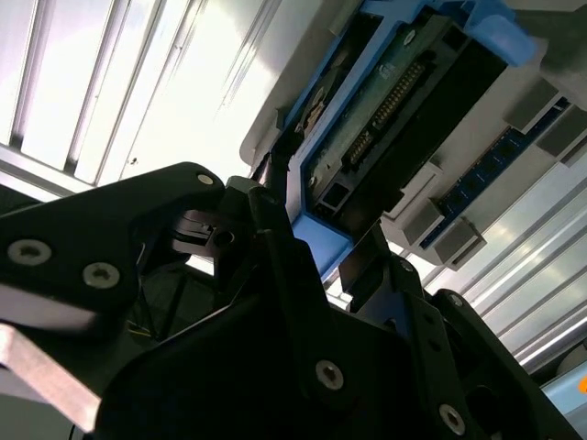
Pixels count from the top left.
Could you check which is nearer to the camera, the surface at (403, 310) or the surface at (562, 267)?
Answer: surface at (403, 310)
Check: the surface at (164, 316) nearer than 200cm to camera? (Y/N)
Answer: Y.
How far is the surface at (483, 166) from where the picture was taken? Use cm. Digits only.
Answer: 26.4
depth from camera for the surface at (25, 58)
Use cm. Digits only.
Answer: 24.0
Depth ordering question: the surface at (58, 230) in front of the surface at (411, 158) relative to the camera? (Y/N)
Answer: Y.
